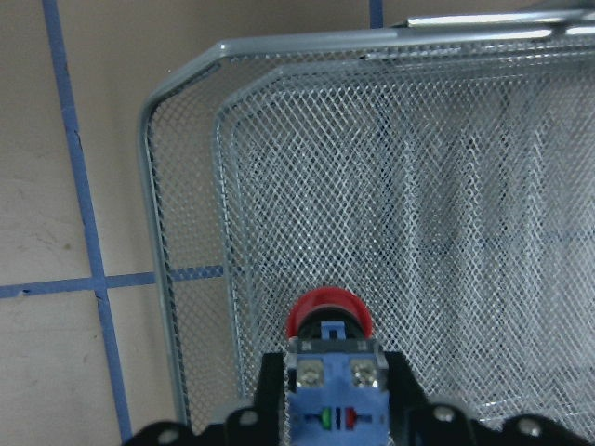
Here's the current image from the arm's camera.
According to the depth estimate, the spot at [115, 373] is 36 cm from the camera.
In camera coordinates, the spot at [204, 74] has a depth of 16 cm.
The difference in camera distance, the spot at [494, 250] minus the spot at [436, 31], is 18 cm.
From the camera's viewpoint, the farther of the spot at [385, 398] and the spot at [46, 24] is the spot at [46, 24].
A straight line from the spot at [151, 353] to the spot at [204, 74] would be 28 cm long.
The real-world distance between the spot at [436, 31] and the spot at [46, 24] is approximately 28 cm.
